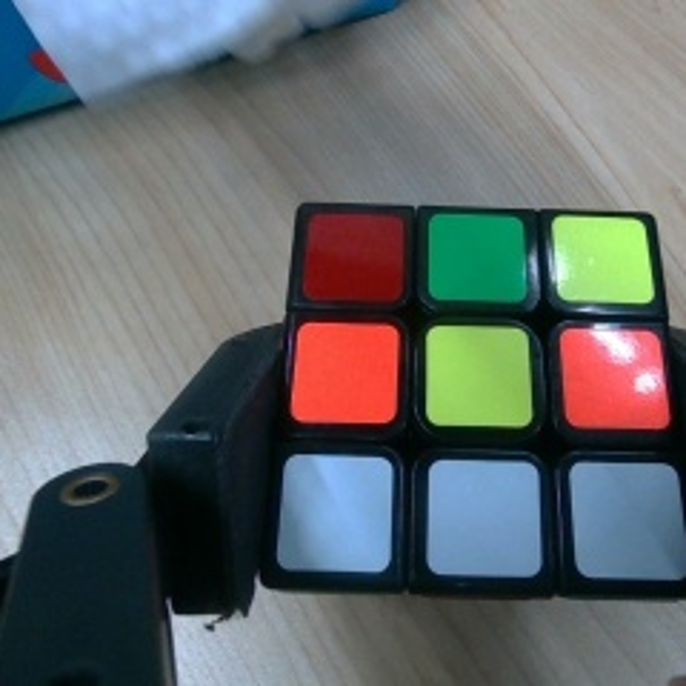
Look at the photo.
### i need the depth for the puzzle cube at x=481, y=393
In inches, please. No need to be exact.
3 in

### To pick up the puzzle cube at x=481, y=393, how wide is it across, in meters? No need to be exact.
0.05 m

